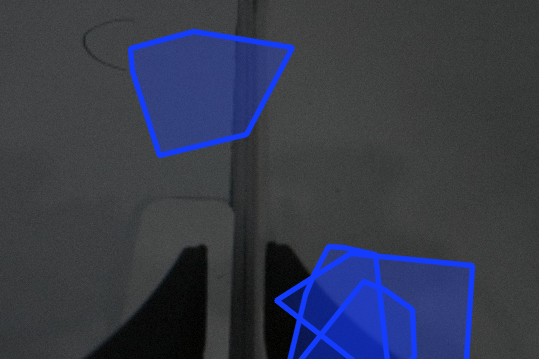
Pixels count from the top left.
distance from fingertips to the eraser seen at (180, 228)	19.0 centimeters
